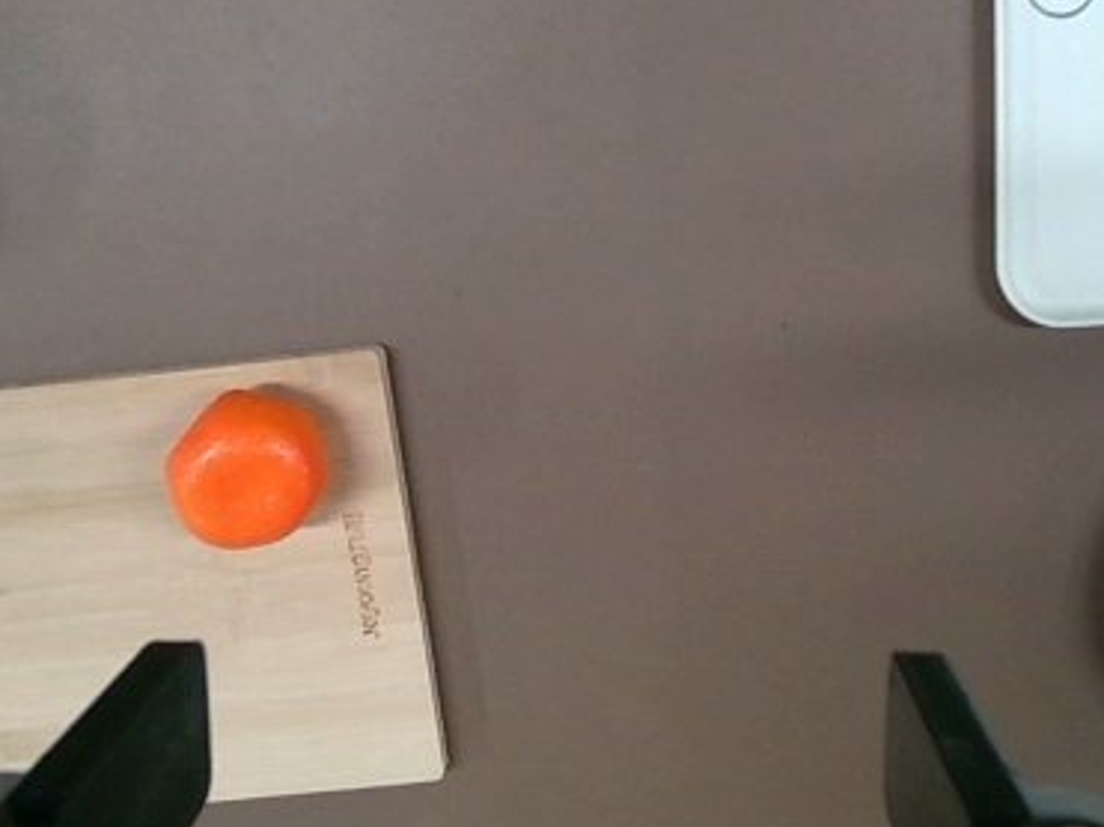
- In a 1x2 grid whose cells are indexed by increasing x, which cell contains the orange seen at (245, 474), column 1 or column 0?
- column 0
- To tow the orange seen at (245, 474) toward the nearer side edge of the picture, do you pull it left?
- yes
